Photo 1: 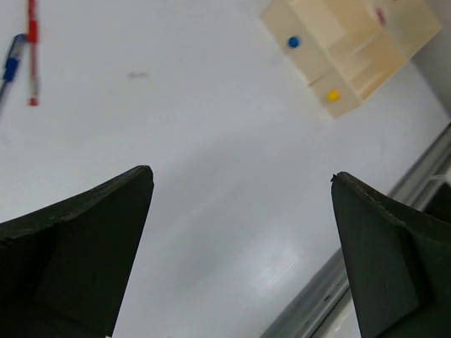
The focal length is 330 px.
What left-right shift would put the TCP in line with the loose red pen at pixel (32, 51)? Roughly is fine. About 11 inches to the left, I think.
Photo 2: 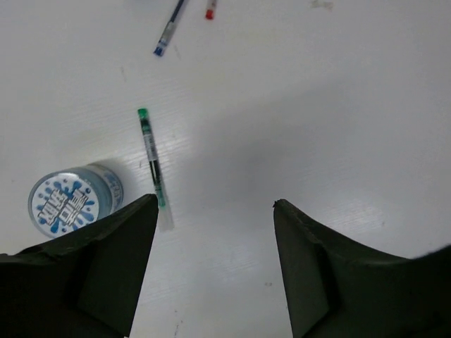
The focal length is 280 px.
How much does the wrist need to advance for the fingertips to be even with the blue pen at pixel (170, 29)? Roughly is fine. 9 inches from the fingertips.
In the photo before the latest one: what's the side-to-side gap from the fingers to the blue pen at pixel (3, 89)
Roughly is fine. It comes to 11 inches to the left.
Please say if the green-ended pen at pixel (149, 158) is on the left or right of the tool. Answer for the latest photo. That's left.
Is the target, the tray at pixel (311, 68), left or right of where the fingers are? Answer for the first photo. For the tray at pixel (311, 68), it's right.
